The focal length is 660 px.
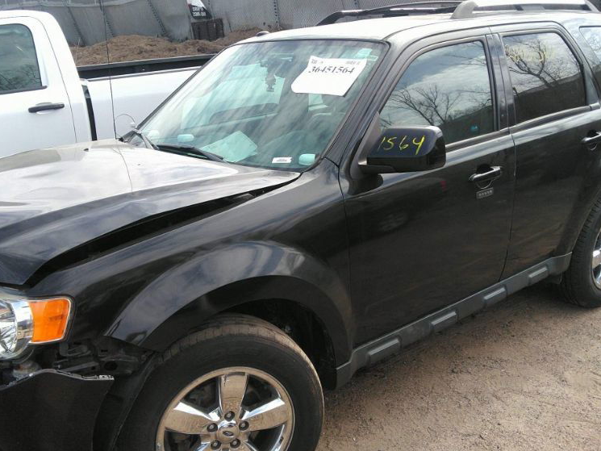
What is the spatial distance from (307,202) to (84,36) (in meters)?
25.5

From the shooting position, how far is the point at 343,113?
2.99 m

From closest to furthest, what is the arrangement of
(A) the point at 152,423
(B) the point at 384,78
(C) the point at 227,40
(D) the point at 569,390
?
(A) the point at 152,423 < (B) the point at 384,78 < (D) the point at 569,390 < (C) the point at 227,40

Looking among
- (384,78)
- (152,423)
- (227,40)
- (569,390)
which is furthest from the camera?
(227,40)

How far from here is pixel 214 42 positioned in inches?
782

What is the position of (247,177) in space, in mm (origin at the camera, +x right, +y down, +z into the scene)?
(-224, -200, 2759)

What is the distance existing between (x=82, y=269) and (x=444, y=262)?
1821 millimetres

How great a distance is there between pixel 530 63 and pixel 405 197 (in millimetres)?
1366

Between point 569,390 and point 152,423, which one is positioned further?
point 569,390

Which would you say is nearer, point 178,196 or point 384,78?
point 178,196

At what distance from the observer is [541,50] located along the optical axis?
388cm

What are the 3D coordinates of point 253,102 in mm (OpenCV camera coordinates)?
(-242, -635, 3388)

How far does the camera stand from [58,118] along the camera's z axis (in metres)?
5.57

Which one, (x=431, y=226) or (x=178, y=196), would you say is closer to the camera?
(x=178, y=196)

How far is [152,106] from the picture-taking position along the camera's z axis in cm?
606

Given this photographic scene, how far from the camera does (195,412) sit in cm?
244

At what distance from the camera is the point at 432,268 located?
324 cm

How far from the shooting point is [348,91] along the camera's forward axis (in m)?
3.06

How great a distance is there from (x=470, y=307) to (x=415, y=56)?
1.36m

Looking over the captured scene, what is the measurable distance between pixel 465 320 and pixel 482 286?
3.02 feet

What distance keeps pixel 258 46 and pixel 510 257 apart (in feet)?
6.09

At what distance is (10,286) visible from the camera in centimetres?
220

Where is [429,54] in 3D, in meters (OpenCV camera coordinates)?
(0.64, -0.84, 3.28)
